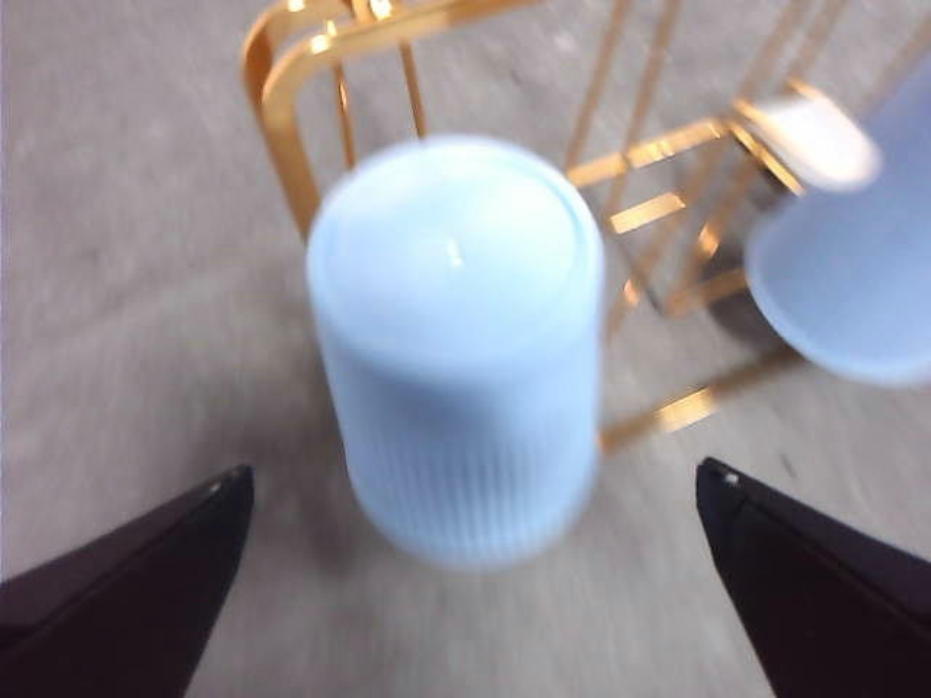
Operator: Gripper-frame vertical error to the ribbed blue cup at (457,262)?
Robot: 4.2 cm up.
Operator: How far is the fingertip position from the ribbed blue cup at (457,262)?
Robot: 4.5 cm.
